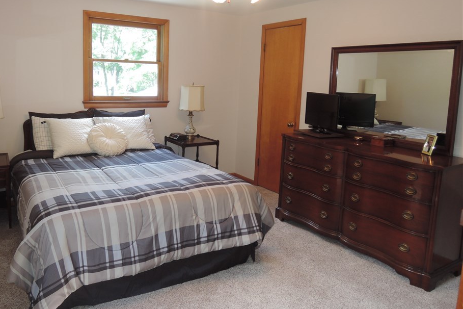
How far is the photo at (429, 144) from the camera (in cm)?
282.6
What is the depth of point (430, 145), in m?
2.81
